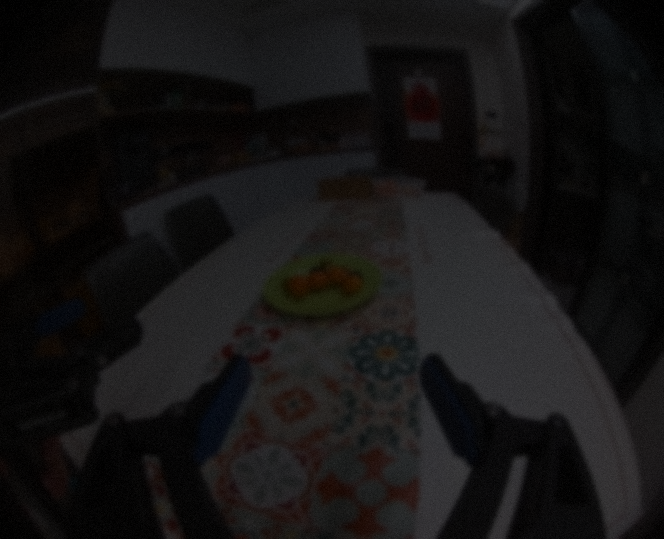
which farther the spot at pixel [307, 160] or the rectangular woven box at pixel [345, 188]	The spot at pixel [307, 160]
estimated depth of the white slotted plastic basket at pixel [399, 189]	110 cm
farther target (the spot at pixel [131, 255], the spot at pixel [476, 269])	The spot at pixel [131, 255]
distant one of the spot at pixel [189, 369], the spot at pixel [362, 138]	The spot at pixel [362, 138]
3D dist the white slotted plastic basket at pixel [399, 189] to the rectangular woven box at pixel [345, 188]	26 cm
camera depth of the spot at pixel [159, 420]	6 cm
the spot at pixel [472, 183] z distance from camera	211 cm
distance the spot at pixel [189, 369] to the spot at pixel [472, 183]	262 cm
